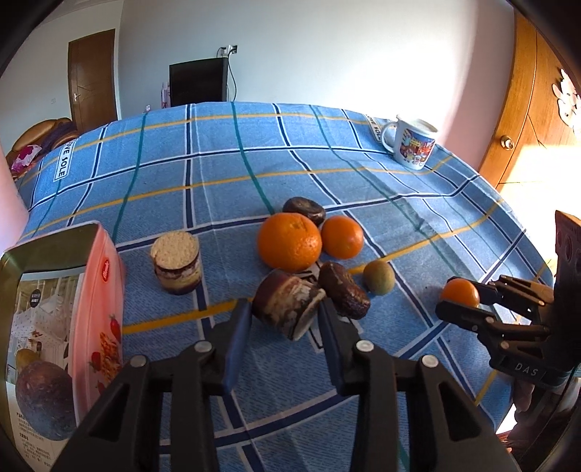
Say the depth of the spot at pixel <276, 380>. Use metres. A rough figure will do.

0.11 m

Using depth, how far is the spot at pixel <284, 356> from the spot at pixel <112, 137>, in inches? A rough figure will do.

15 in

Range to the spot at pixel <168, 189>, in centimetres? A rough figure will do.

22 cm

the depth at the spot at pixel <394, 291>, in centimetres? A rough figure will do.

16 cm

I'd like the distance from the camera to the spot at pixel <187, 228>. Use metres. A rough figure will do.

0.18 m

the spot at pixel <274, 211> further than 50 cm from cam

no

